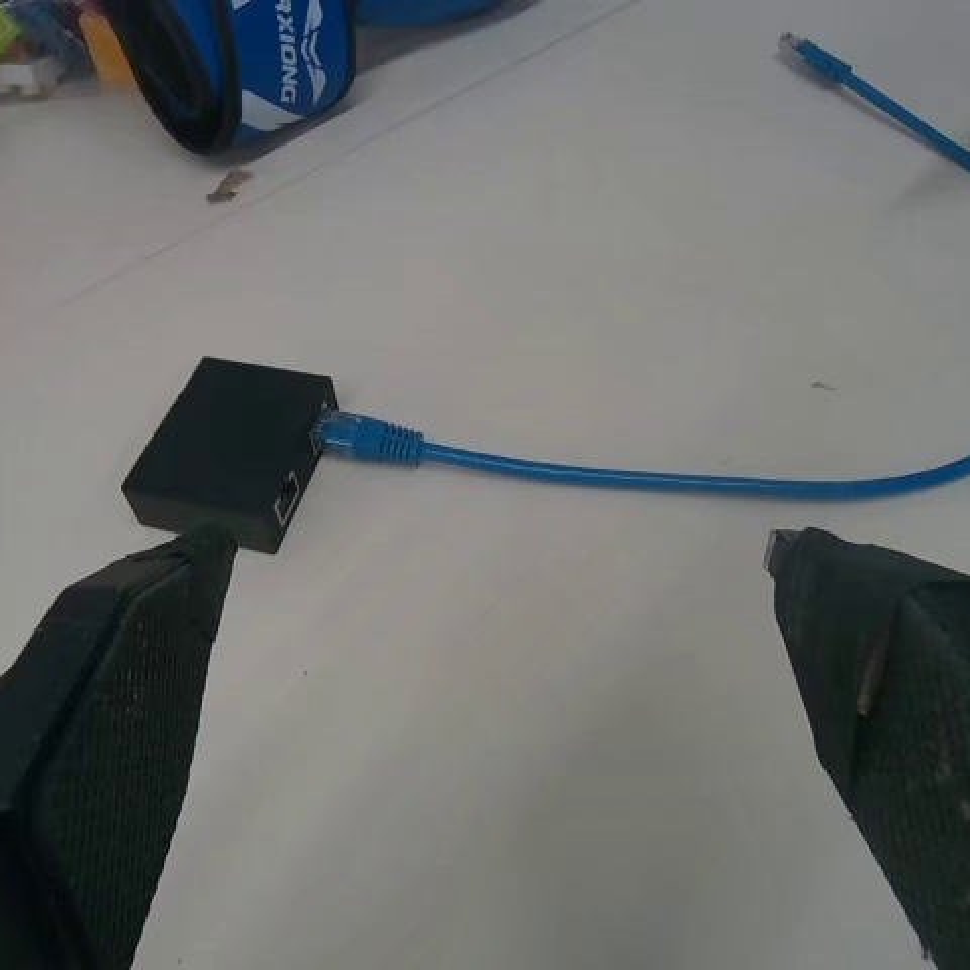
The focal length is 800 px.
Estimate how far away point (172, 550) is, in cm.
9.2
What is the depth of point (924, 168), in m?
0.323
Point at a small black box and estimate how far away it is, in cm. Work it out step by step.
Location: (231, 455)
Edges: (159, 424), (310, 476)
Size in pixels = √((310 - 159)² + (476 - 424)²) = 160 px
Physical size ≈ 4.9 cm
Depth = focal length × physical size / size in pixels = 800 × 4.9 / 160 = 24.5 cm
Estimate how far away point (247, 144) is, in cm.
37.3
